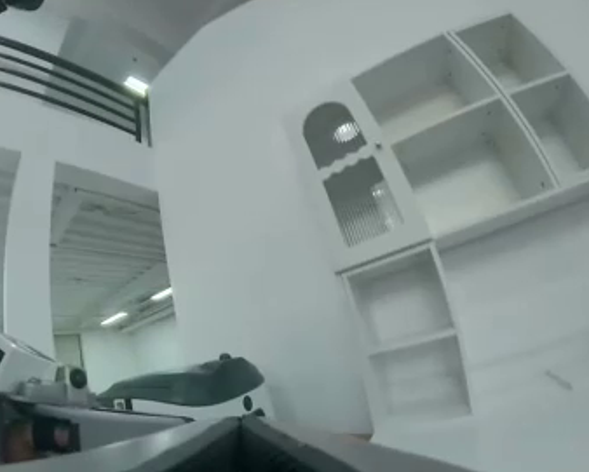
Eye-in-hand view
lens-to-spot at pixel (39, 171) distance (inches): 42.2
Distance (the spot at pixel (269, 63), the spot at pixel (39, 171)) (inches): 58.2
camera depth of the spot at pixel (347, 451) (inches): 2.5
distance camera to the spot at pixel (107, 305) (inches): 171.8
the spot at pixel (347, 451) to the spot at pixel (487, 276) straight line (inches): 40.0
the spot at pixel (487, 276) depth estimate (inches): 33.1
nearer of the spot at pixel (356, 94) and the spot at pixel (269, 63): spot at pixel (356, 94)
viewer distance to the spot at pixel (415, 89) (inches): 41.1
